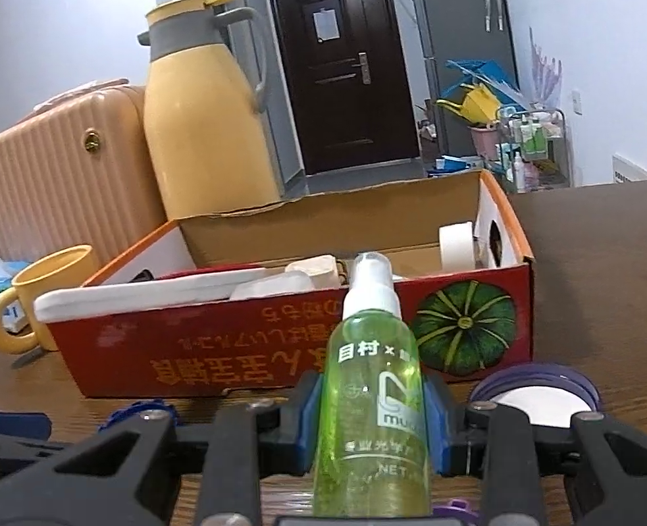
From the camera, the point at (439, 104) is more distant than the point at (399, 322) by 2.583 metres.
Straight-line distance, the point at (280, 22) to the point at (549, 222): 4.661 metres.
The distance from the camera to the point at (551, 211) comes out to 0.498 metres.
The camera depth at the point at (40, 112) is 0.618 metres.
The depth of the point at (280, 22) is 4.442 metres.
A straight line from the point at (439, 104) to the point at (40, 112) would be 2.485 metres long.
The point at (463, 463) has a depth from the camera of 0.090 metres.
Measured point to point, the point at (399, 322) and the point at (551, 211) are 0.424 metres apart.
